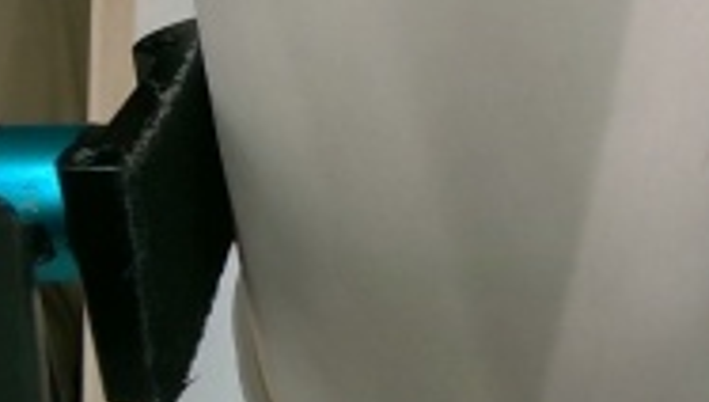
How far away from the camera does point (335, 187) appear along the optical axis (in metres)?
0.078

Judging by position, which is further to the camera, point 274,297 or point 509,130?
point 274,297

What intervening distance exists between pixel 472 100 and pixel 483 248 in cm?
1.5

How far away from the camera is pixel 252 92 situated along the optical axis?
79mm

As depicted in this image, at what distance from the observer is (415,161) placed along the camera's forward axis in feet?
0.240

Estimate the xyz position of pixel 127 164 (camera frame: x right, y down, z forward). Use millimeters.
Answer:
(-21, -4, 78)

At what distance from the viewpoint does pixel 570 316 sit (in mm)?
79

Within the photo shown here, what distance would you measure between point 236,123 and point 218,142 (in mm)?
13

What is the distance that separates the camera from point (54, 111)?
1.125 ft

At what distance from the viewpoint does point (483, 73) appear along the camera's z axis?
6.7 cm

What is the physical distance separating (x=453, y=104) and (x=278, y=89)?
0.017 meters

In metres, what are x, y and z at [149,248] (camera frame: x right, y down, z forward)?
(-0.020, 0.004, 0.082)

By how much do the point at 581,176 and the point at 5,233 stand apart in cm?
5.0

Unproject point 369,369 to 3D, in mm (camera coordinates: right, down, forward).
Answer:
(2, 17, 87)

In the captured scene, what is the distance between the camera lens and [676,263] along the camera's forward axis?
79 mm

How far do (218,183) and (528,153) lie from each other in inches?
1.61

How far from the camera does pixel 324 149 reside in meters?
0.076

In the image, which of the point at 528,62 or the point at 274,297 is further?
the point at 274,297

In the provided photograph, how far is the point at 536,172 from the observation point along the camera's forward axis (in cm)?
7.2
